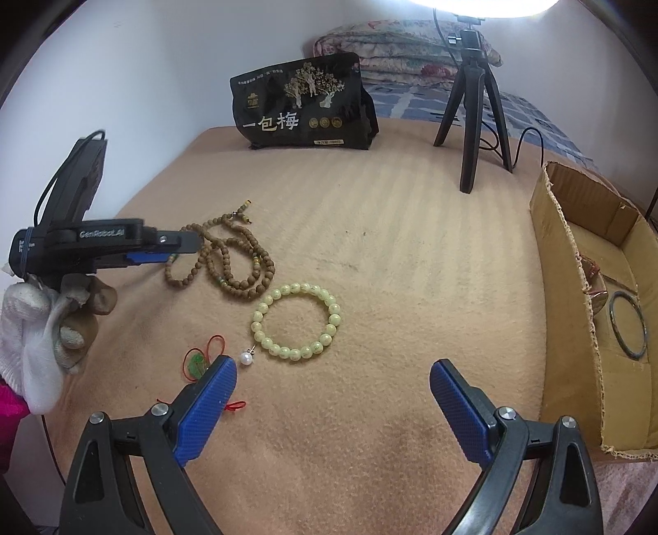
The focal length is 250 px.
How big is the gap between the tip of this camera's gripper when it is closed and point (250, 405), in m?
0.065

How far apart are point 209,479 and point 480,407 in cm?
15.7

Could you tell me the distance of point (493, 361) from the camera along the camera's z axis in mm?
132

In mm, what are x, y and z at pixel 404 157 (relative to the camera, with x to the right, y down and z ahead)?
(99, -173, 300)

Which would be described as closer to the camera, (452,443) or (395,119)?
(452,443)

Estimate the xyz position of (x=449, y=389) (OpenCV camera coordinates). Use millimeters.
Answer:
(47, 41, 87)

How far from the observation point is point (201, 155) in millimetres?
442

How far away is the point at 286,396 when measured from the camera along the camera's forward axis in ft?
0.465

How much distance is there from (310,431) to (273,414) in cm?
2.5

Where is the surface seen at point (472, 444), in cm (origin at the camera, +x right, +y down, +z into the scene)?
(4.8, 5.4, 6.3)

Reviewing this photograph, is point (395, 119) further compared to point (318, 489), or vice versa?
point (395, 119)

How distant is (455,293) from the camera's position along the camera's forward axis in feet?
0.543

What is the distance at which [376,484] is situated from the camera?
0.338ft

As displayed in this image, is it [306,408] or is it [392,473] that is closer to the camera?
[392,473]

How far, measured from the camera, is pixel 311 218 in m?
0.239

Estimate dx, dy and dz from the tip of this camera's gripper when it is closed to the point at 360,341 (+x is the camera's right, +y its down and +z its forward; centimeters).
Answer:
(1.7, -0.1, 2.7)

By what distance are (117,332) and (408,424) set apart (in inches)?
10.97

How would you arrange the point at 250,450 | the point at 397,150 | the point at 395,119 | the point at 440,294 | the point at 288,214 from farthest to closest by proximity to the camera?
the point at 395,119 > the point at 397,150 > the point at 288,214 > the point at 440,294 > the point at 250,450

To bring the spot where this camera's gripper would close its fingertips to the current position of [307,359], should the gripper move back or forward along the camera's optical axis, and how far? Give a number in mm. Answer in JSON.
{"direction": "forward", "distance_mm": 26}

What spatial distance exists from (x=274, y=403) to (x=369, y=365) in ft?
0.205

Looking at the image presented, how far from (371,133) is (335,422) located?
0.371 m

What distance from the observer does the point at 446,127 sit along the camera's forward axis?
0.289 metres

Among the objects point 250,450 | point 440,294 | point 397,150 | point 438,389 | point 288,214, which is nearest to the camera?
point 438,389

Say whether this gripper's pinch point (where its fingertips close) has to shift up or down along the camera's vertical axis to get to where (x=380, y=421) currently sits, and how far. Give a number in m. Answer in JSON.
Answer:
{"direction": "down", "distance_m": 0.039}

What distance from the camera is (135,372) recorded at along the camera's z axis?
163 millimetres

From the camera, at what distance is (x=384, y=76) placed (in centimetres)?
74.1

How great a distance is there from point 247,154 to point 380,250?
1.093 ft
